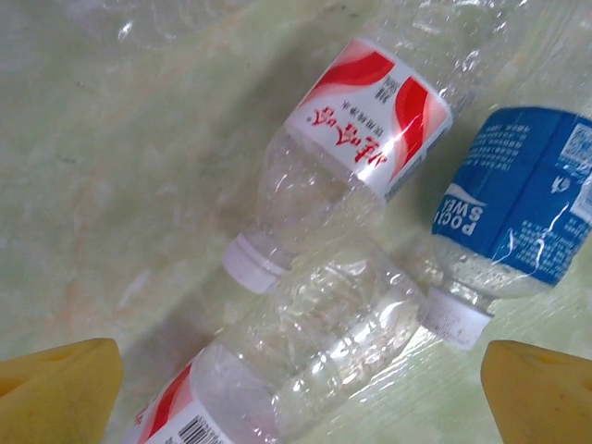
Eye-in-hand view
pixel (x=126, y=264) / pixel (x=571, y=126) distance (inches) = 9.4
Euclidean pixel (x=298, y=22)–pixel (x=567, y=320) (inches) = 9.3
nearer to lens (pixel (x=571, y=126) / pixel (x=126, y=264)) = pixel (x=571, y=126)
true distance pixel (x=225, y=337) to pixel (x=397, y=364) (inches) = 4.1
